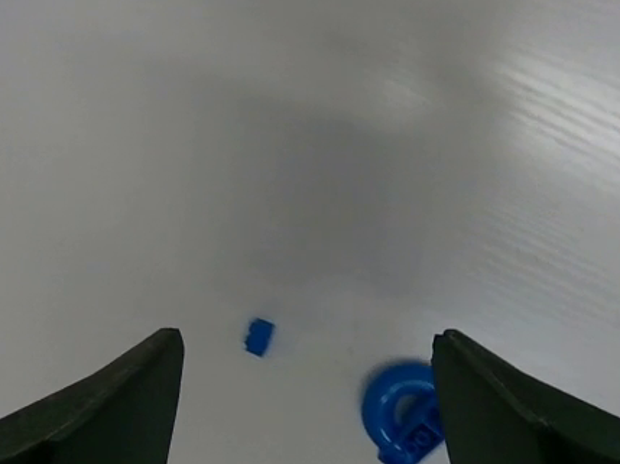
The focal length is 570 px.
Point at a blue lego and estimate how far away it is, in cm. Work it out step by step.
Location: (259, 336)
Edge pixels: (254, 353), (264, 320)
Size in the image = √((264 − 254)² + (353 − 320)²) = 34 px
True size ≈ 1.7 cm
Depth = focal length × true size / size in the image = 570 × 1.7 / 34 = 28.5 cm
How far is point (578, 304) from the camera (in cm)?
24.3
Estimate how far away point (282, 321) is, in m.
0.277
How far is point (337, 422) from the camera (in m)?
0.289
